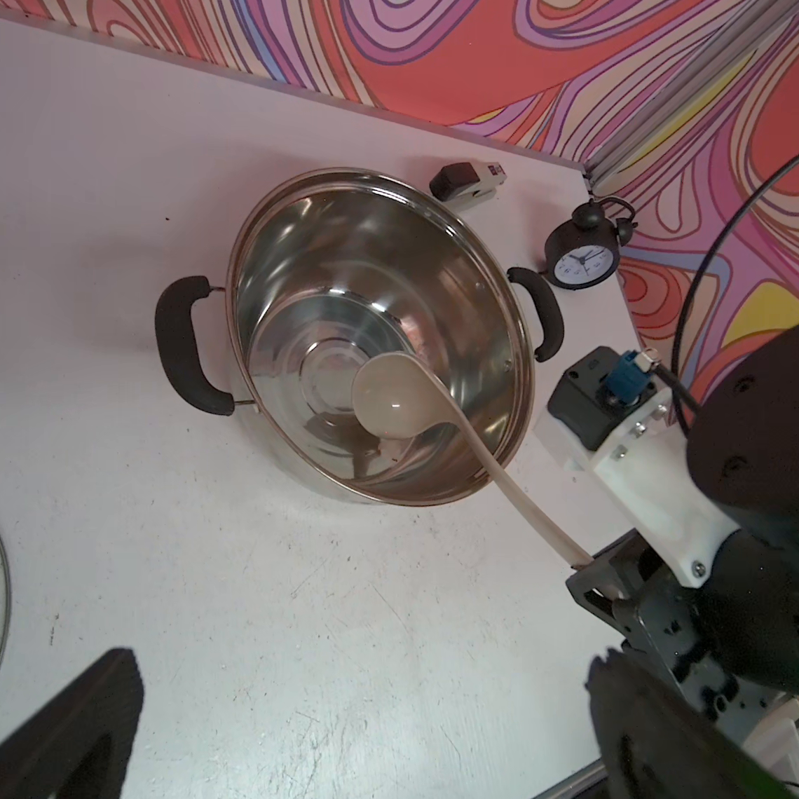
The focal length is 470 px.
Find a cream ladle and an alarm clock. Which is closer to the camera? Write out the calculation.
Cream ladle: at (399, 395), depth ≈ 40.5 cm
Alarm clock: at (582, 247), depth ≈ 58.6 cm
Depths: 40.5 < 58.6
Answer: cream ladle
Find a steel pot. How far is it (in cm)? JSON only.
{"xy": [362, 272], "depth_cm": 45.0}
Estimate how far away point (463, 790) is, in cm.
39.3
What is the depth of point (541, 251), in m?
0.66
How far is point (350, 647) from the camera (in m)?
0.39
